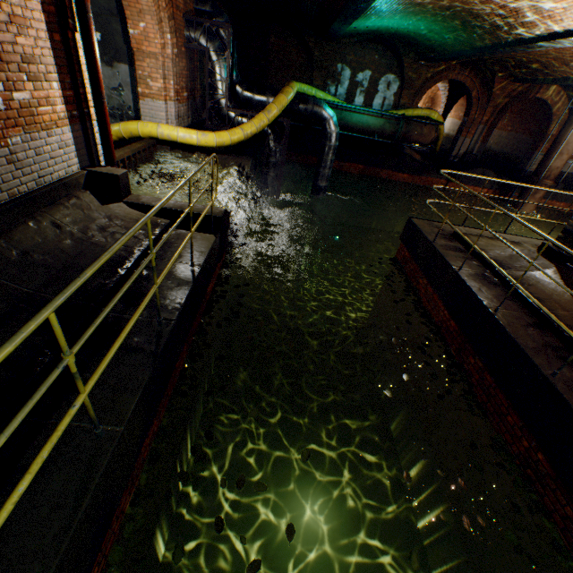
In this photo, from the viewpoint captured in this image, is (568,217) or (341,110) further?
(568,217)

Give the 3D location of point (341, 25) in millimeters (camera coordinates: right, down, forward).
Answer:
(1896, -8988, 9867)

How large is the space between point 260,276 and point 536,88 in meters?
18.5

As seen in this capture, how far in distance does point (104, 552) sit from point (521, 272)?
295 inches

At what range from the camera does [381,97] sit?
640 inches

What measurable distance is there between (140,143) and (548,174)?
61.2 ft

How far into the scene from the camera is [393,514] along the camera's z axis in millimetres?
6047

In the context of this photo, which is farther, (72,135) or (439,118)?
(439,118)

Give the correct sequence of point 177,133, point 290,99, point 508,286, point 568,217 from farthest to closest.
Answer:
point 568,217 → point 290,99 → point 177,133 → point 508,286

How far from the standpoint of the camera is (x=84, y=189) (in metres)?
4.74

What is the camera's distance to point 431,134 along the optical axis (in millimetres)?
13930

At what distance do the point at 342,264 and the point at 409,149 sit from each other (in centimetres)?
1222

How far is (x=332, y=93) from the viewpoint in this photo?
16203mm

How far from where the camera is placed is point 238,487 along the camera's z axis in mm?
3139

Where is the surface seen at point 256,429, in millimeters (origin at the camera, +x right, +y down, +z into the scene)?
(-781, 3717, 7457)

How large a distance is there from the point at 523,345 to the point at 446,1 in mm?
8850

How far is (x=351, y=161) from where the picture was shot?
16.1m

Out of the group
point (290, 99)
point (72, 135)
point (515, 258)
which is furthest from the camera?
point (290, 99)

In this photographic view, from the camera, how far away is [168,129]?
25.4 ft

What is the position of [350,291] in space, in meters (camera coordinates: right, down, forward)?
(3.16, 0.24, 14.15)

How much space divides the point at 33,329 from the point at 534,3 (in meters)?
10.4

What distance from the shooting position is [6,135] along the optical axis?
11.2 ft

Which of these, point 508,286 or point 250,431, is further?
point 250,431
